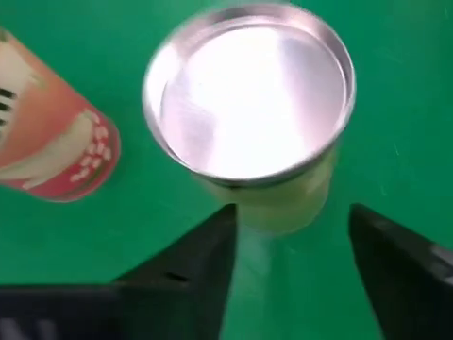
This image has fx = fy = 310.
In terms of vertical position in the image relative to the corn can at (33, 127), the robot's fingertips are further down.
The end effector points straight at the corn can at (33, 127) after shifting 121 mm left and 24 mm up.
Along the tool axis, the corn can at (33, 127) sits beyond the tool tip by 43 mm.
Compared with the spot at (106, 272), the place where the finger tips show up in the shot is higher.
